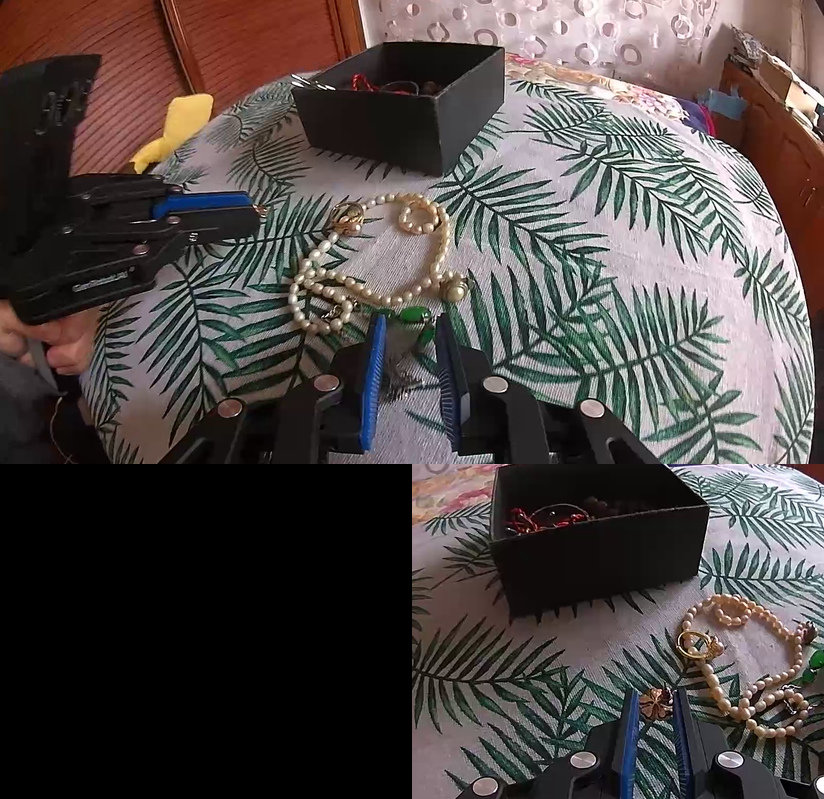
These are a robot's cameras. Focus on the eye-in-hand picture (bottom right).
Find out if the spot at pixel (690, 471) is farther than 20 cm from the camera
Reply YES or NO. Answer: YES
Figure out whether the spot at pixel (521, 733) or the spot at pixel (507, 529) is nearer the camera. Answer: spot at pixel (521, 733)
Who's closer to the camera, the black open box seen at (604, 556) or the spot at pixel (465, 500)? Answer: black open box seen at (604, 556)
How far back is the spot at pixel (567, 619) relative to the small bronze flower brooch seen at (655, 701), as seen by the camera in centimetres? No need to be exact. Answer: 4
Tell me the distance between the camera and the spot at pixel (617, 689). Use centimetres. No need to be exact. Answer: 16
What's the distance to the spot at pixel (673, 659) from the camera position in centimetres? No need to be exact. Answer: 17
